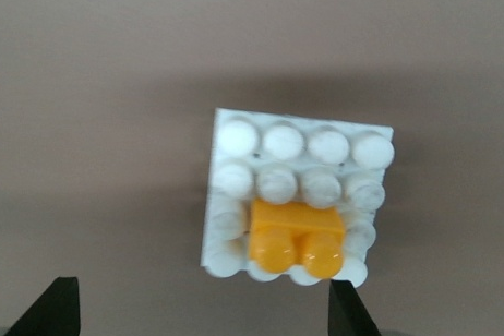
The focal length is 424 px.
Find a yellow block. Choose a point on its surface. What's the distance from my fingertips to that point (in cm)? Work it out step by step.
Where the fingertips would meet: pixel (205, 289), depth ≈ 16.4 cm
Yellow block: pixel (295, 236), depth ≈ 28.6 cm
Ahead = object depth − fingertip depth = 28.6 − 16.4 = 12.2 cm
Right of the fingertips ≈ 5.3 cm
Down from the fingertips ≈ 1.1 cm
Total distance = √(ahead² + right² + down²) = √(12.2² + 5.3² + 1.1²) = 13.3 cm
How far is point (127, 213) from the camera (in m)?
0.328
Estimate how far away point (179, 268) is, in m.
0.340
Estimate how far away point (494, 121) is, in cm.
30.8
